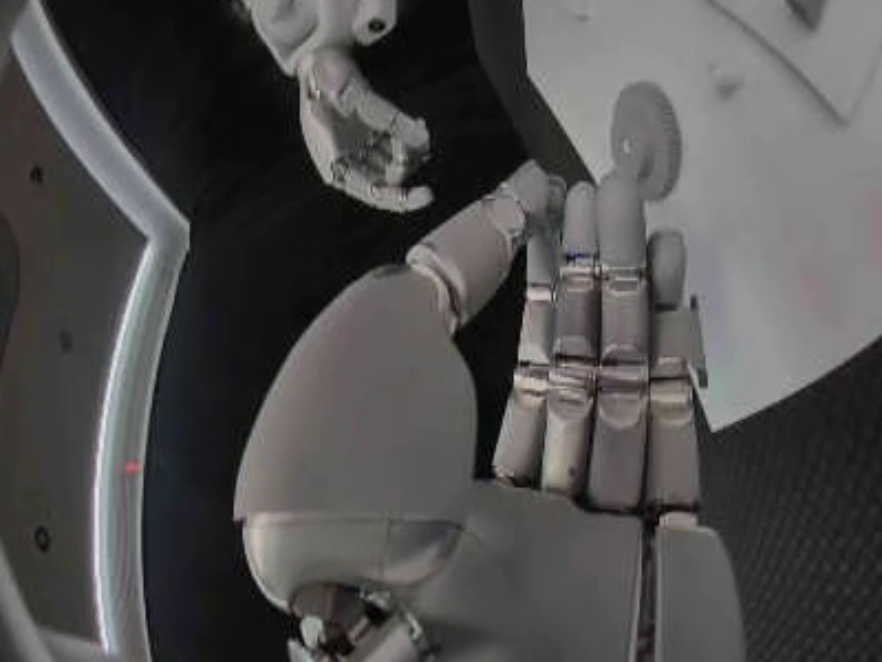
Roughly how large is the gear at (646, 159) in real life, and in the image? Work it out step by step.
True size ≈ 5.8 cm
Edge pixels: (646, 82), (646, 201)
Size in the image = 201 - 82 = 119 px
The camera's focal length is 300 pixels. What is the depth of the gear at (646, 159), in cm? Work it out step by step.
Depth = focal length * true size / size in the image = 300 * 5.8 / 119 = 14.6 cm
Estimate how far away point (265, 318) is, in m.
0.909
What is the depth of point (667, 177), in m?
0.146
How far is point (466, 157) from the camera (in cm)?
94.2
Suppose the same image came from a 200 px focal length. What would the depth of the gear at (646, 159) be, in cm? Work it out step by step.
Depth = focal length * true size / size in the image = 200 * 5.8 / 119 = 9.7 cm
